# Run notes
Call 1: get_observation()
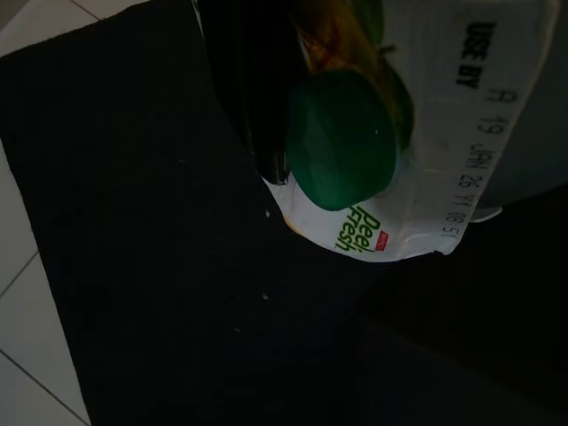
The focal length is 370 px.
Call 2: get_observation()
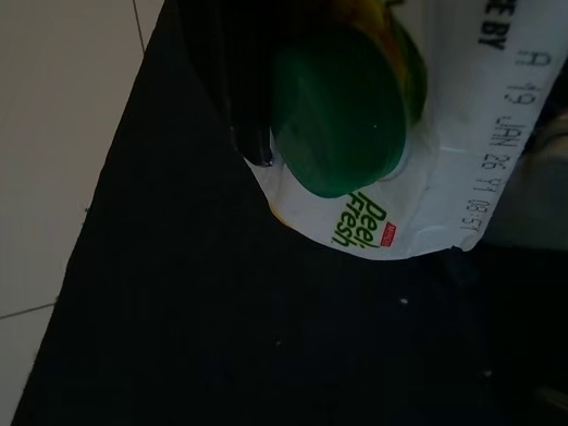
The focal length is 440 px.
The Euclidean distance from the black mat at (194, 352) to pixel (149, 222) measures 14 centimeters.
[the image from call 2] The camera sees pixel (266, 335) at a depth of 44 centimeters.
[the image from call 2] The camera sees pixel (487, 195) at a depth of 9 centimeters.
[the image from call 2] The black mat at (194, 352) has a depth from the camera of 45 centimeters.
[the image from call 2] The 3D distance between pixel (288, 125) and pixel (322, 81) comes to 1 centimeter.
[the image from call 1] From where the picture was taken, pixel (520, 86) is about 7 centimeters away.
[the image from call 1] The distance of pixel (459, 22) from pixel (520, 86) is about 2 centimeters.
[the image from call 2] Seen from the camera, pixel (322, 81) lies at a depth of 7 centimeters.
